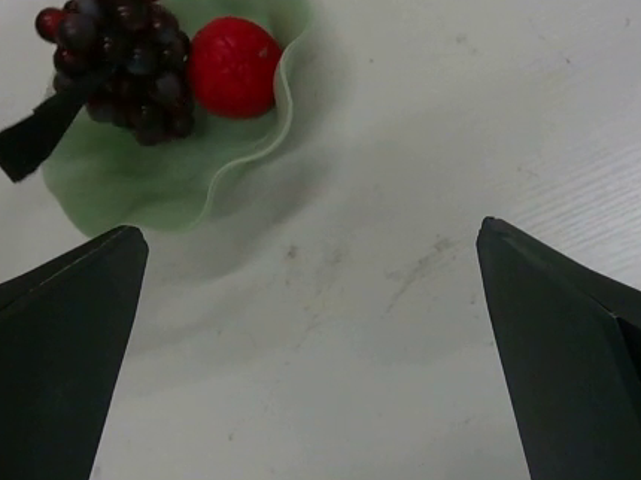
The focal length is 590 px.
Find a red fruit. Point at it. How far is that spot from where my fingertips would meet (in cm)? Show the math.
Where the fingertips would meet: pixel (309, 237), depth ~ 14.9 cm
Red fruit: pixel (231, 66), depth ~ 37.2 cm
Forward = object depth - fingertip depth = 37.2 - 14.9 = 22.3 cm
Right of the fingertips ~ -5.7 cm
Down from the fingertips ~ -8.0 cm
Straight-line distance = sqrt(forward**2 + right**2 + down**2) = sqrt(22.3**2 + (-5.7)**2 + (-8.0)**2) = 24.4 cm
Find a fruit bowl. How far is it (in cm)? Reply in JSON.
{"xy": [109, 182], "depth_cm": 41.5}
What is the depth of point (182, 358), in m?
0.385
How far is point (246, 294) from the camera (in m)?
0.379
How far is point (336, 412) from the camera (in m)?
0.327
